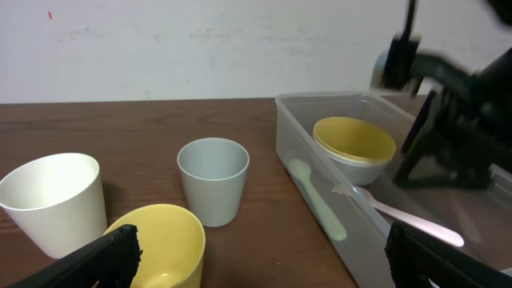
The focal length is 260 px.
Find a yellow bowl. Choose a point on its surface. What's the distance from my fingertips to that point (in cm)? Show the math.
Where the fingertips would meet: pixel (255, 236), depth ≈ 9.5 cm
Yellow bowl: pixel (356, 140), depth ≈ 41.5 cm
Forward = object depth - fingertip depth = 41.5 - 9.5 = 32.0 cm
Right of the fingertips ≈ 15.9 cm
Down from the fingertips ≈ -4.0 cm
Straight-line distance = sqrt(forward^2 + right^2 + down^2) = sqrt(32.0^2 + 15.9^2 + (-4.0)^2) = 36.0 cm
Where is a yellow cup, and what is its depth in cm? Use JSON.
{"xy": [171, 238], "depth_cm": 23.3}
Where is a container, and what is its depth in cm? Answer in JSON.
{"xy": [474, 212], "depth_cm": 29.4}
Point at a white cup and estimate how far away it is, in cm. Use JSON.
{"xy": [65, 180], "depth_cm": 27.3}
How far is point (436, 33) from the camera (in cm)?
63.2
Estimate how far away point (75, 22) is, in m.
0.465
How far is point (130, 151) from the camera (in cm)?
41.6
